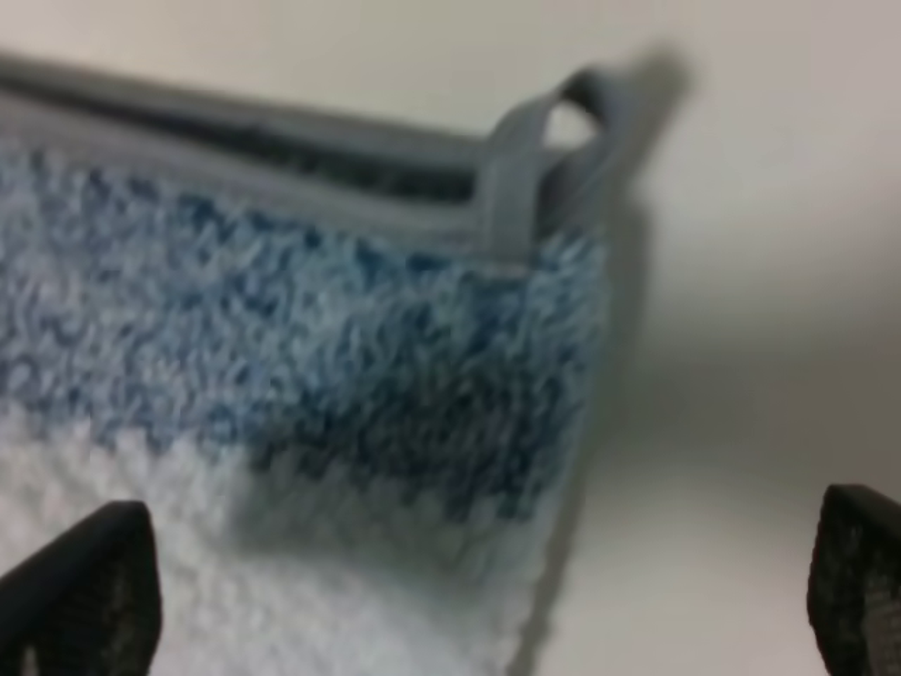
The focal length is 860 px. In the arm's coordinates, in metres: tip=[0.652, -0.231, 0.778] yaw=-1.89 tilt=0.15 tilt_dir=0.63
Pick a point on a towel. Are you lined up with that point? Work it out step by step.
Towel: pixel (282, 409)
Where the gripper would land: (478, 494)
Error right in the image ≈ -0.032 m
Error up in the image ≈ 0.013 m
Image right, in the arm's axes = (cos(yaw), sin(yaw)) = (cos(-1.89), sin(-1.89)) = (-0.314, -0.949)
Image up, in the arm's axes = (-sin(yaw), cos(yaw)) = (0.949, -0.314)
Move = error right · image right + error up · image up = -0.032 · (-0.314, -0.949) + 0.013 · (0.949, -0.314) = (0.022, 0.026) m
Goal = tip + move = (0.652, -0.231) + (0.022, 0.026) = (0.674, -0.205) m
Distance to move = √(0.022² + 0.026²) = 0.034 m
Lined up (within 0.02 m)? 0.034 ≥ 0.02, so no
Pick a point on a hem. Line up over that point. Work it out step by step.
Hem: pixel (211, 162)
Where the gripper would land: (478, 494)
Error right in the image ≈ -0.039 m
Error up in the image ≈ 0.051 m
Image right, in the arm's axes = (cos(yaw), sin(yaw)) = (cos(-1.89), sin(-1.89)) = (-0.314, -0.949)
Image up, in the arm's axes = (-sin(yaw), cos(yaw)) = (0.949, -0.314)
Move = error right · image right + error up · image up = -0.039 · (-0.314, -0.949) + 0.051 · (0.949, -0.314) = (0.061, 0.021) m
Goal = tip + move = (0.652, -0.231) + (0.061, 0.021) = (0.713, -0.210) m
Distance to move = √(0.061² + 0.021²) = 0.065 m
Lined up to begin with (within 0.02 m)? 0.065 ≥ 0.02, so no
